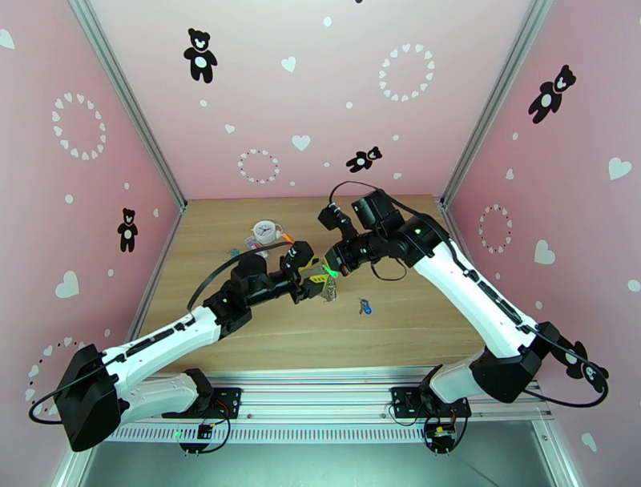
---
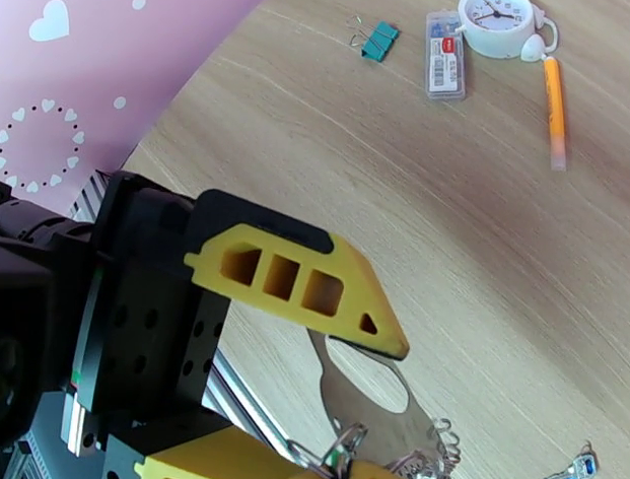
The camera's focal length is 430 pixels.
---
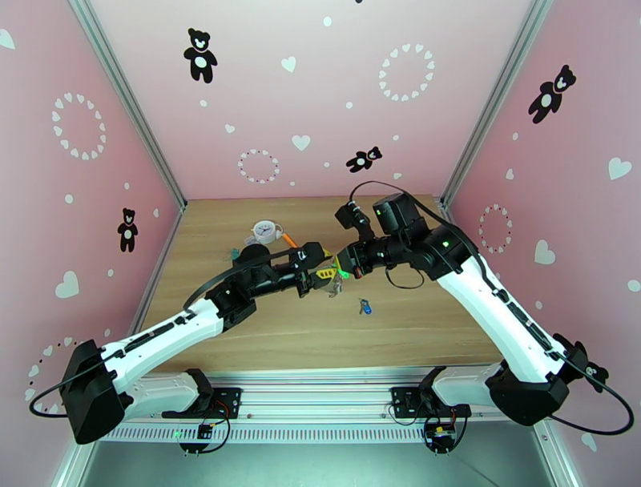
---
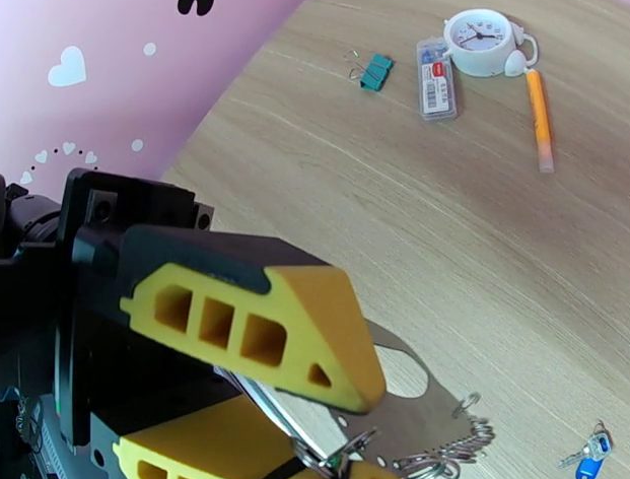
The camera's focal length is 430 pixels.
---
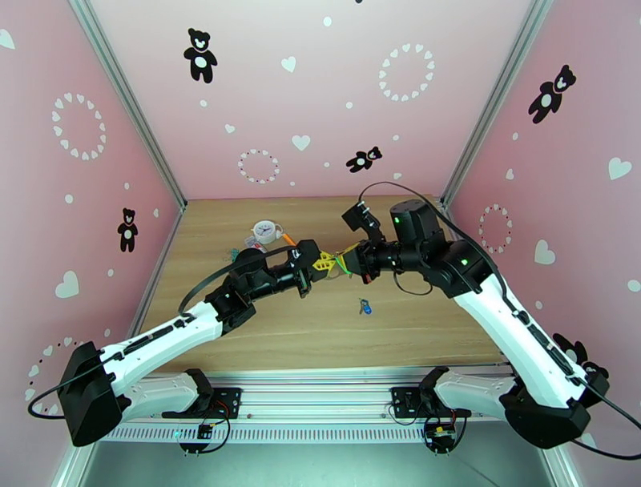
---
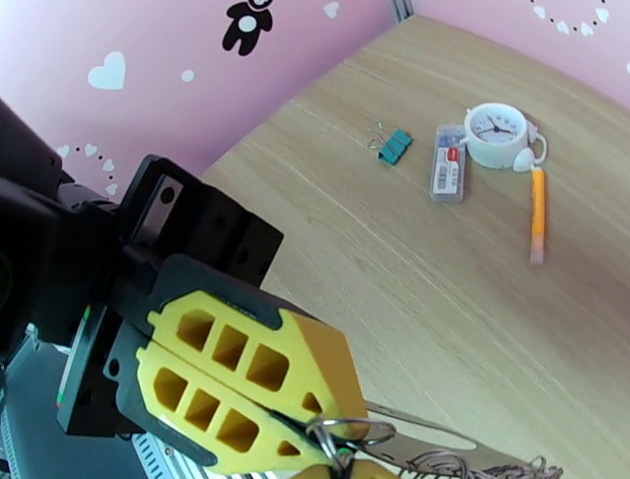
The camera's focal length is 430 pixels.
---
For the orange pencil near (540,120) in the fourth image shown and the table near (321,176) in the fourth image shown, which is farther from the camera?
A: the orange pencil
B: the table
B: the table
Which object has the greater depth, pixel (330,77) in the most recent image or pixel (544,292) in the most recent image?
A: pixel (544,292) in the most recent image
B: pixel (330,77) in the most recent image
B: pixel (330,77) in the most recent image
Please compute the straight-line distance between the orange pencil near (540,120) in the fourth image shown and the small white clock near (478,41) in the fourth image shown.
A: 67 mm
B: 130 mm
B: 130 mm
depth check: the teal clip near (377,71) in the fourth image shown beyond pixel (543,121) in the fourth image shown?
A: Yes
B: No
A: Yes
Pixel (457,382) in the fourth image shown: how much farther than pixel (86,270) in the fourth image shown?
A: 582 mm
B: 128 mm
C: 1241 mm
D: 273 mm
D: 273 mm
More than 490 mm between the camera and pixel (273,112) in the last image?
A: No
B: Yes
B: Yes
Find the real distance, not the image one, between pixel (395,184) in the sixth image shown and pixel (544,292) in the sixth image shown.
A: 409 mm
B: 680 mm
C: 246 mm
C: 246 mm
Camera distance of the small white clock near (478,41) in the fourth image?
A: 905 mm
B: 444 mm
B: 444 mm
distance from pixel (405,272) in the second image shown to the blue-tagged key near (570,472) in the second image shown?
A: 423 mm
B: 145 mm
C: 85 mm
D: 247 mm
D: 247 mm
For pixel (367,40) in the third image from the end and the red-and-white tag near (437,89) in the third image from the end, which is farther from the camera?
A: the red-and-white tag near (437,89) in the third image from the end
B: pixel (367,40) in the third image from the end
B: pixel (367,40) in the third image from the end
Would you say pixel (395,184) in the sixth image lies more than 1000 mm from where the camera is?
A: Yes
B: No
B: No
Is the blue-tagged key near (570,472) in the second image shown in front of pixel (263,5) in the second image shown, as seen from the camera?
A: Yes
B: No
A: Yes
